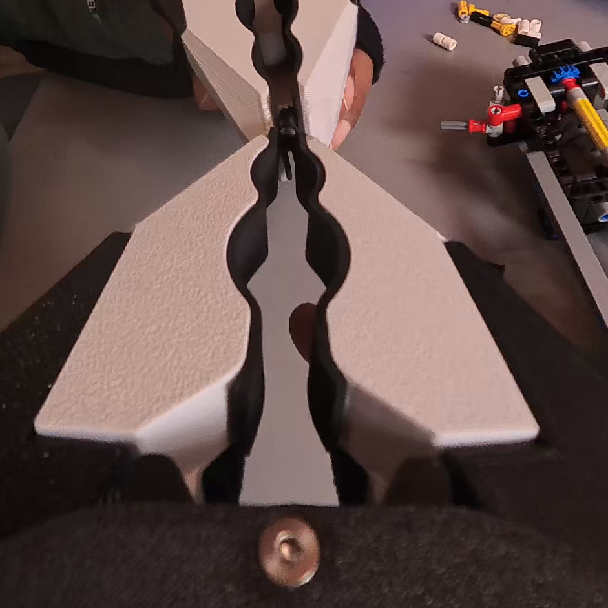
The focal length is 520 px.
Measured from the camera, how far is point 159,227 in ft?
0.314

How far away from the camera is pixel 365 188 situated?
0.346ft

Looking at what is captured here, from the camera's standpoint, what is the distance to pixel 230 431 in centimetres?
7.8

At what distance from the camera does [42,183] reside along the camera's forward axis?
297mm

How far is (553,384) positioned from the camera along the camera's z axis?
7.5cm

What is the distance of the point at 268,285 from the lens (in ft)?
0.844

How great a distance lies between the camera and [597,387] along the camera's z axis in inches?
2.93

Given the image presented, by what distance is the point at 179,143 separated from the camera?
311 millimetres

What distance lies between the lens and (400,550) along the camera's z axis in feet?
0.185
